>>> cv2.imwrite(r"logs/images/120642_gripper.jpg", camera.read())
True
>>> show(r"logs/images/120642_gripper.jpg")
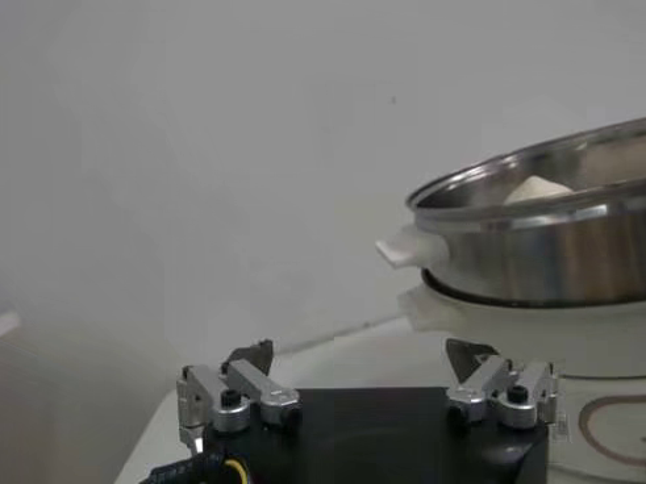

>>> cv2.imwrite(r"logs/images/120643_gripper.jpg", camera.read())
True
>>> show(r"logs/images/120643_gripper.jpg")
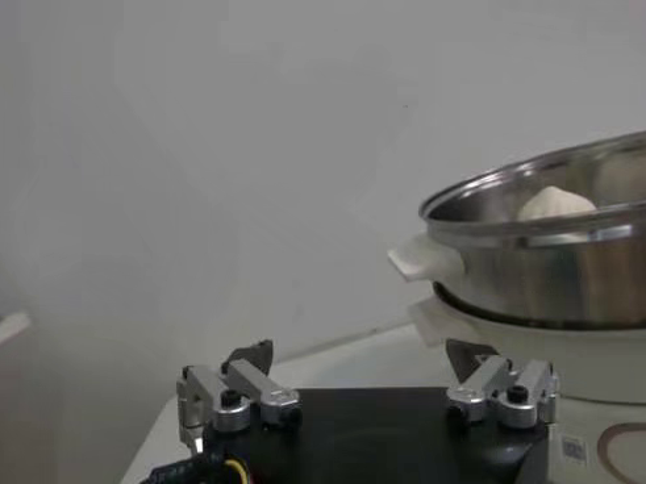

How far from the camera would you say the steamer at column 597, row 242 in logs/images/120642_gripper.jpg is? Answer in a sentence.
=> The steamer at column 597, row 242 in logs/images/120642_gripper.jpg appears at a camera distance of 24.6cm.
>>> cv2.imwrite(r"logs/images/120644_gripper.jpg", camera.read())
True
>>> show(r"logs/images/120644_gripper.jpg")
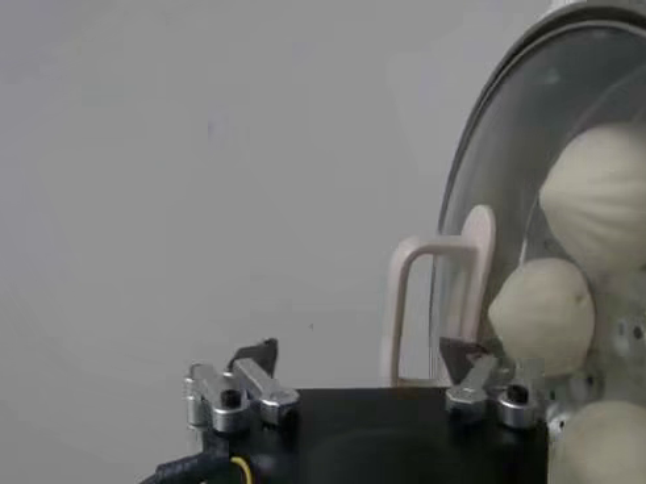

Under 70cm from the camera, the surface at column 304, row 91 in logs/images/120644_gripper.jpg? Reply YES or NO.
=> YES
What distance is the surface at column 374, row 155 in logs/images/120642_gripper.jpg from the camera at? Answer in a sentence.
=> The surface at column 374, row 155 in logs/images/120642_gripper.jpg lies at roughly 64.7cm from the camera.
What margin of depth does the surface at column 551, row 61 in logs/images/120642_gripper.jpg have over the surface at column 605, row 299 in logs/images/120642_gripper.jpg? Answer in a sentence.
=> Relative to the surface at column 605, row 299 in logs/images/120642_gripper.jpg, the surface at column 551, row 61 in logs/images/120642_gripper.jpg is further back by 37.7cm.
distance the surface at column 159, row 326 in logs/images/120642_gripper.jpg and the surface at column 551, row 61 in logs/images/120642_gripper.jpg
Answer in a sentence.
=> Measured in 3D, the distance from the surface at column 159, row 326 in logs/images/120642_gripper.jpg to the surface at column 551, row 61 in logs/images/120642_gripper.jpg is 72.2cm.
